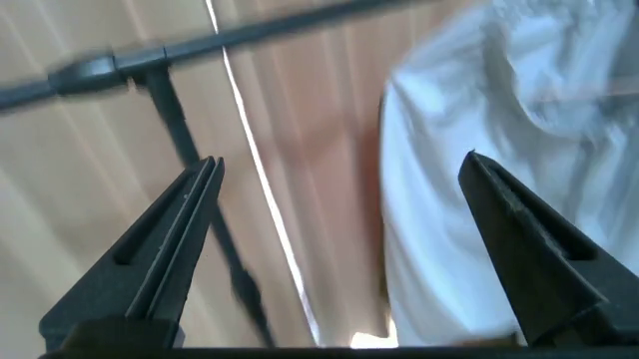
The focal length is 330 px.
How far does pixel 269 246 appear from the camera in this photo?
2.473ft

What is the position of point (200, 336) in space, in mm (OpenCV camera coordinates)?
(-300, 403, 813)

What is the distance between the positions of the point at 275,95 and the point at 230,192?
0.219 meters

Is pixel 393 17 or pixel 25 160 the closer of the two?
pixel 25 160

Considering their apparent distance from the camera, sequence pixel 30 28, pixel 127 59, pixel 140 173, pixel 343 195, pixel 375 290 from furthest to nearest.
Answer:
pixel 375 290
pixel 343 195
pixel 140 173
pixel 30 28
pixel 127 59

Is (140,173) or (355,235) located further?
(355,235)

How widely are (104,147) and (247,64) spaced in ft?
0.904

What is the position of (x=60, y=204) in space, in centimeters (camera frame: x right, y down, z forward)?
(-44.0, 4.4, 54.1)

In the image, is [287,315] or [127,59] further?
[287,315]

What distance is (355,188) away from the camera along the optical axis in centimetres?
78.6

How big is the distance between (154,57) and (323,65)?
1.344ft

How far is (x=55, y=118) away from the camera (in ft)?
1.585

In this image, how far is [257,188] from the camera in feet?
2.231

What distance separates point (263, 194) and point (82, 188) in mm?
323

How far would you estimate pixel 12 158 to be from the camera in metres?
0.481

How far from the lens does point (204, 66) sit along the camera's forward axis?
541 millimetres

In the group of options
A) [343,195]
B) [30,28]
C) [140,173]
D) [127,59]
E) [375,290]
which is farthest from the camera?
[375,290]

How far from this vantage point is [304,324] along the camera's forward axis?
91.2 cm

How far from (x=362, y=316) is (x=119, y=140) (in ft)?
2.763

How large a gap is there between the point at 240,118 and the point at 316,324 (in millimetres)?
649

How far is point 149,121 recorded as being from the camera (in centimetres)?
53.9

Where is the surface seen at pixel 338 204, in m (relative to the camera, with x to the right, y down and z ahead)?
(0.052, 0.063, 0.786)

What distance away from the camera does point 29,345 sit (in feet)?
2.081
